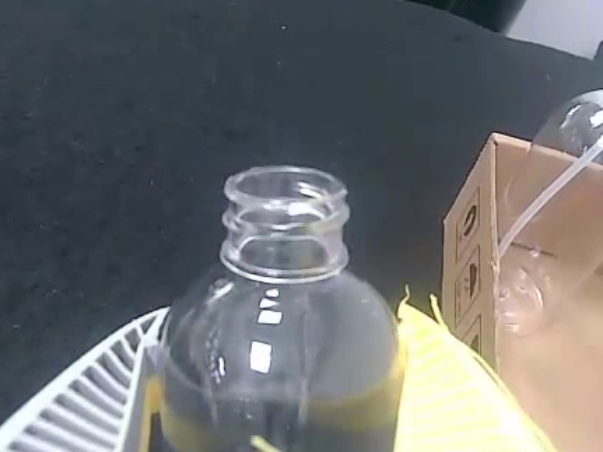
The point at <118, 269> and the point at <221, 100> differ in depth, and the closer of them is the point at <118, 269>.
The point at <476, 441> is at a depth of 9.3 centimetres.
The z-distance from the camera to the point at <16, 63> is 29.8 centimetres.
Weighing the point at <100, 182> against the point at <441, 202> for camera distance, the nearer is the point at <100, 182>.
